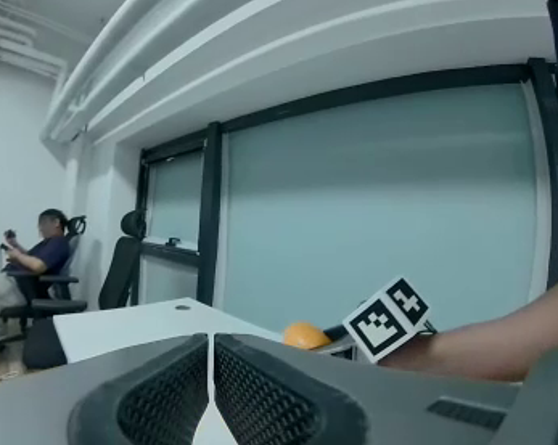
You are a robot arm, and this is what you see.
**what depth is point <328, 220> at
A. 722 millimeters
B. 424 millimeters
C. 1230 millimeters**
C

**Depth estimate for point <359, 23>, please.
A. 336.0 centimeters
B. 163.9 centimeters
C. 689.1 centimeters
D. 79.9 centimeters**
D

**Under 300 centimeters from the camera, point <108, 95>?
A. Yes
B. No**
A

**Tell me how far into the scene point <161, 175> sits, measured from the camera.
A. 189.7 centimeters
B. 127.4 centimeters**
A

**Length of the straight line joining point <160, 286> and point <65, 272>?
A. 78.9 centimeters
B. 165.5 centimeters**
A

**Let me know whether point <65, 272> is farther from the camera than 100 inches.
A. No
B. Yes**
A

